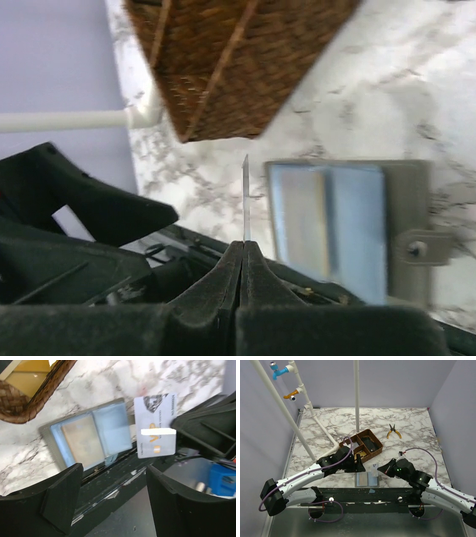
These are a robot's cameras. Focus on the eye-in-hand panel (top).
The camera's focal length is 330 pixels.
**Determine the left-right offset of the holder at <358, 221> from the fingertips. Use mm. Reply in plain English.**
74 mm to the right.

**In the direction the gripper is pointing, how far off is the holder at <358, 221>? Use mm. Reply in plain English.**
That'd be 55 mm.

